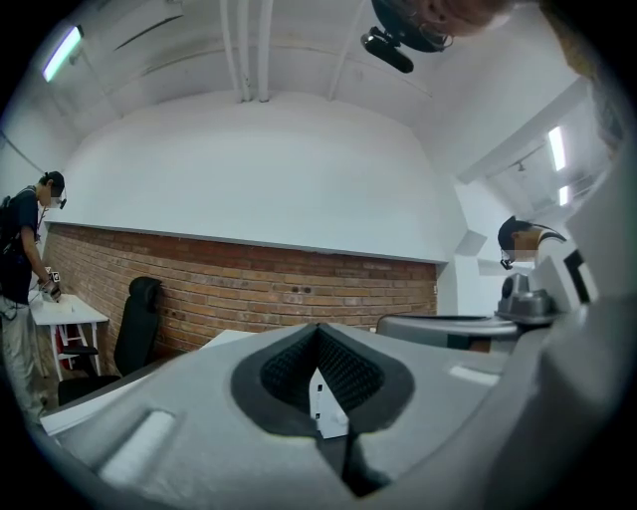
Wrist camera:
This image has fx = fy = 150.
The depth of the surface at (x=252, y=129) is 89.1 cm.
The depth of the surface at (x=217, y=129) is 83.8 cm.
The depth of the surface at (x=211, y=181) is 74.7 cm.
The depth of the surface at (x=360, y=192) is 93.0 cm.
